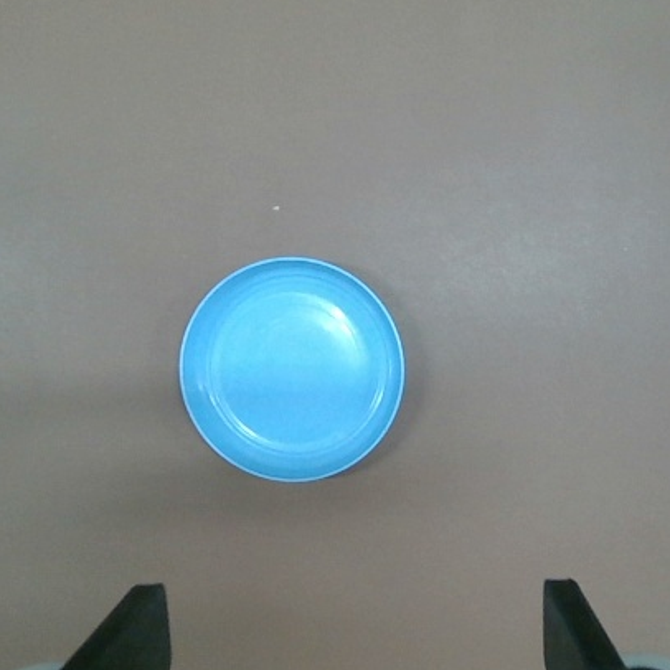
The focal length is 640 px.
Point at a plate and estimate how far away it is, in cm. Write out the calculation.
Location: (292, 362)
Opposite edges: (180, 369), (403, 369)
Span in the image = 403 − 180 = 223 px
Real span ≈ 19.6 cm
Distance from the camera = focal length × real span ÷ span in the image = 640 × 19.6 ÷ 223 = 56.3 cm
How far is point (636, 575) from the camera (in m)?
0.588
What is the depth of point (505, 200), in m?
0.566
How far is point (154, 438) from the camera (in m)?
0.585
